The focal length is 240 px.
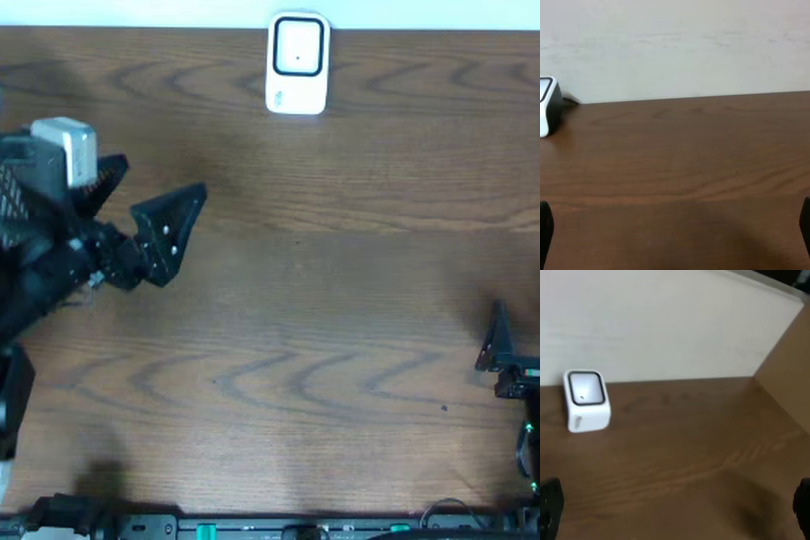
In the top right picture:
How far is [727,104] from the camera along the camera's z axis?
0.57 metres

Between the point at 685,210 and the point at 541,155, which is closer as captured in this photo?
the point at 685,210

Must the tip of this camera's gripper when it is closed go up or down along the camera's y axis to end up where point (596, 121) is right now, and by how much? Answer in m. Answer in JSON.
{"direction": "up", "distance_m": 0.062}

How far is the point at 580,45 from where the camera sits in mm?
527

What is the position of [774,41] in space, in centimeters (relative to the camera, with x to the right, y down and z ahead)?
(22.7, -21.3, 55.4)

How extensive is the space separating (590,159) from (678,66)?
299 millimetres

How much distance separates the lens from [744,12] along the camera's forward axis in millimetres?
517

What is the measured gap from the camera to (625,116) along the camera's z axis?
53.4cm

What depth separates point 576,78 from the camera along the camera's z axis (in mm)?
563

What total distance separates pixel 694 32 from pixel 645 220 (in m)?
0.41

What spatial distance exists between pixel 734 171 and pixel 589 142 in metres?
0.27

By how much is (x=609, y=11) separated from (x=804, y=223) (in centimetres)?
52.9

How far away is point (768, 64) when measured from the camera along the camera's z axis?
581 mm

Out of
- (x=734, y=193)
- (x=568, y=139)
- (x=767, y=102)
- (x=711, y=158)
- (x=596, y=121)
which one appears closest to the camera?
(x=734, y=193)

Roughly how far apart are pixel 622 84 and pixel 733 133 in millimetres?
286

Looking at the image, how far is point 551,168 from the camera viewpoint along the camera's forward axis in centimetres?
38.6

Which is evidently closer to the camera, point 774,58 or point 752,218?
point 752,218

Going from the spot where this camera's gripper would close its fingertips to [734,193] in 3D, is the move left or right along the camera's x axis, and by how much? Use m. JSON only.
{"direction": "right", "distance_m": 0.082}

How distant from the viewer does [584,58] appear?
542 millimetres

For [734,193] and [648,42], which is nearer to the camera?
[734,193]

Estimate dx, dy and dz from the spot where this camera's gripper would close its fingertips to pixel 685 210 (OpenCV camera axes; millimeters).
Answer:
(15, 61, 214)

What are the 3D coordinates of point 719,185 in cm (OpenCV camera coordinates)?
(6.3, 7.2, 34.5)

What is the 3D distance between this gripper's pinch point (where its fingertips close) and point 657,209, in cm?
22.6

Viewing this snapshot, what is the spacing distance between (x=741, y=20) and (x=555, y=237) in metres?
0.53

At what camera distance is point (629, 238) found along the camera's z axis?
0.28m

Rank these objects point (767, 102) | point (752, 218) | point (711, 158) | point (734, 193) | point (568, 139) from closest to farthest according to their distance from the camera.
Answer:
point (752, 218)
point (734, 193)
point (711, 158)
point (568, 139)
point (767, 102)

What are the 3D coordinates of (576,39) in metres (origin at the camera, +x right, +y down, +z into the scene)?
(-0.213, -0.205, 0.520)
